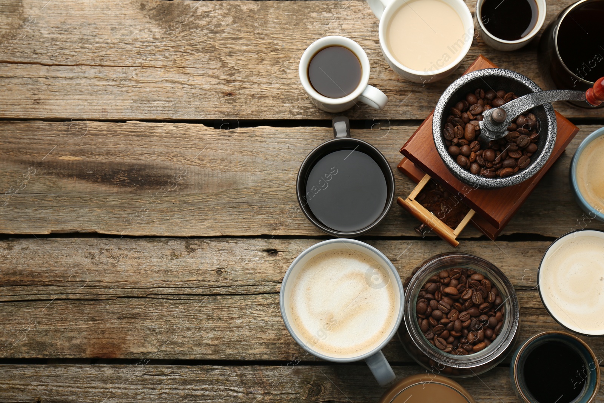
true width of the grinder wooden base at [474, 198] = 12.1 cm
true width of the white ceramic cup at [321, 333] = 10.1 cm
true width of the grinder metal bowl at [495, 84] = 9.8 cm
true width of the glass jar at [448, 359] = 10.8 cm
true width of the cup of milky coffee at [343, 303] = 10.7 cm
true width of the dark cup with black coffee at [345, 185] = 9.1 cm
